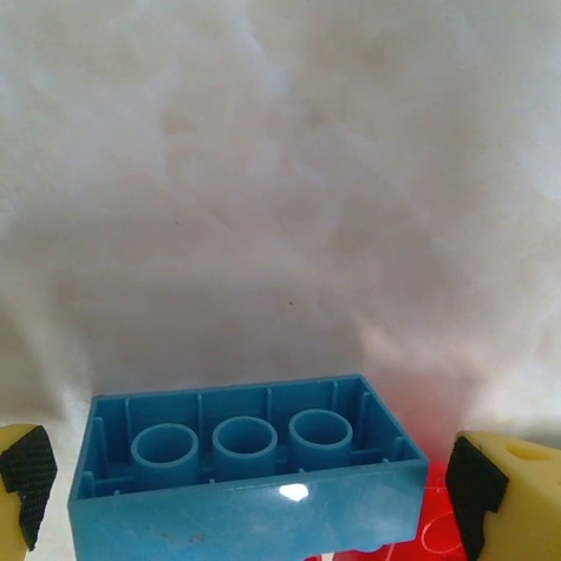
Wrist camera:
How far off is the blue lego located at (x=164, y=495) from whoever took this picture?
A: 13.9cm
B: 7.8cm
-> B
Which direction, left or right, aligns the end effector with the blue lego?
A: right
B: left
-> B
